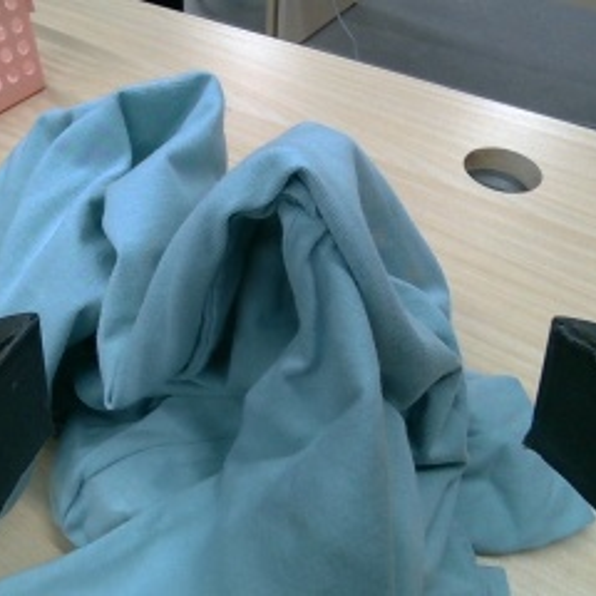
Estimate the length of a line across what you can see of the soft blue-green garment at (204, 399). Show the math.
Real span ≈ 16.1 cm
Endpoints: (53, 498), (430, 252)
Apparent span = sqrt((430 - 53)^2 + (498 - 252)^2) = 450 px
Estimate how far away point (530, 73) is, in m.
1.77
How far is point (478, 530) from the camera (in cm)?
20.0
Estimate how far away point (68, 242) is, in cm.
16.5
